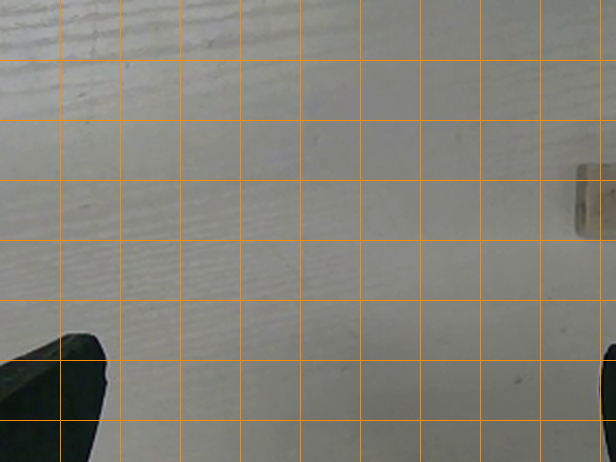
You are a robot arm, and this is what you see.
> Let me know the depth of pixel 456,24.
Roughly 233 millimeters.
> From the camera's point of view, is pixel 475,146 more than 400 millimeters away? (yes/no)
No.
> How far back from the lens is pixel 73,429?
Roughly 140 millimeters.
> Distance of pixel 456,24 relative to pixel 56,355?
Roughly 150 millimeters.
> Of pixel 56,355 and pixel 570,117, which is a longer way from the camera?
Pixel 570,117.
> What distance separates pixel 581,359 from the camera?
Roughly 240 millimeters.
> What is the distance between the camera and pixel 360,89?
Roughly 236 millimeters.
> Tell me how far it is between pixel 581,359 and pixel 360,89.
Roughly 103 millimeters.
